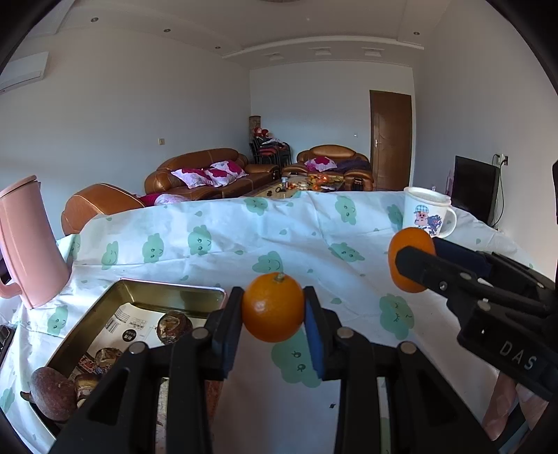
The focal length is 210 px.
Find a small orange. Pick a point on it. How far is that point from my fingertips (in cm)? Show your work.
Where the fingertips would meet: at (272, 294), depth ≈ 13.1 cm
Small orange: at (274, 298), depth ≈ 10.0 cm
Ahead = object depth - fingertip depth = 10.0 - 13.1 = -3.1 cm
Right of the fingertips ≈ 0.1 cm
Down from the fingertips ≈ -0.6 cm
Distance = √(ahead² + right² + down²) = √((-3.1)² + 0.1² + (-0.6)²) = 3.2 cm
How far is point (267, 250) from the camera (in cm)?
34.6
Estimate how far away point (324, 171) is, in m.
3.261
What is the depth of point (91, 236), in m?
0.325
